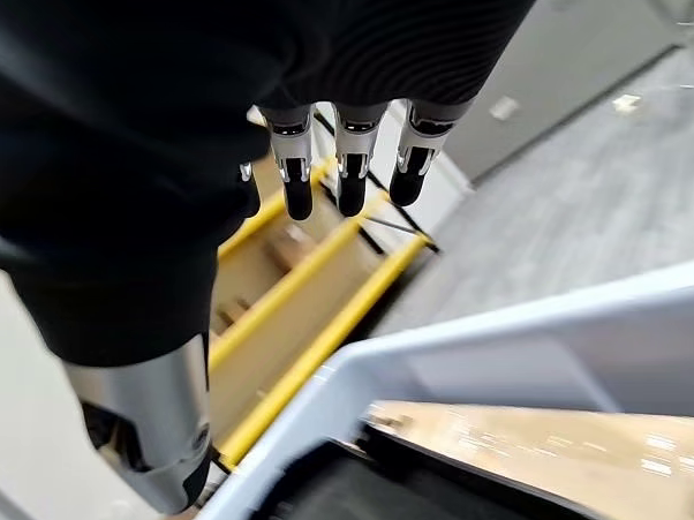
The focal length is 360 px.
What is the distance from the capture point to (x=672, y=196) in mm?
886

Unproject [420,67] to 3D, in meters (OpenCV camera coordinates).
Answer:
(0.015, -0.039, 0.077)

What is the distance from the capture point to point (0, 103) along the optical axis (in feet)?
0.141

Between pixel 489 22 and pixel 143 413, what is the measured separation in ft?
0.330

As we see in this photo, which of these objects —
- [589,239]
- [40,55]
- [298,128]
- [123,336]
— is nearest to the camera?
[40,55]

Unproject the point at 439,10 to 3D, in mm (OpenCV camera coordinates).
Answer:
(16, -42, 64)

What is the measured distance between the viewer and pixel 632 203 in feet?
3.170

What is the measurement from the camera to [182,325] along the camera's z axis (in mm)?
68

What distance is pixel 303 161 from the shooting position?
160mm

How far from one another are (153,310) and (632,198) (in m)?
1.207

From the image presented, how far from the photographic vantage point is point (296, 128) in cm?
13.9

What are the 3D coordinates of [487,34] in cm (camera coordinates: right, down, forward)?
(2.6, -4.2, 7.1)

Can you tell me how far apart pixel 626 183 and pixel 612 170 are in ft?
0.442

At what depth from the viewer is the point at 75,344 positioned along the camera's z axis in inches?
2.44

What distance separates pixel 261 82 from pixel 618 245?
3.424 feet

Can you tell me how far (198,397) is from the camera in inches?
3.17

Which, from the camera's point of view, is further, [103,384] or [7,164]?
[103,384]

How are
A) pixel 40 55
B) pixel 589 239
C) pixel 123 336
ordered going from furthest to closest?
pixel 589 239 → pixel 123 336 → pixel 40 55

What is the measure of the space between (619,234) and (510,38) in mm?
1035

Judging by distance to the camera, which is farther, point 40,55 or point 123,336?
point 123,336

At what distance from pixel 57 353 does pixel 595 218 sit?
3.967 ft

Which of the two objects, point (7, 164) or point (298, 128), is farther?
point (298, 128)

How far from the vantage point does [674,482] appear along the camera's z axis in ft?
0.430
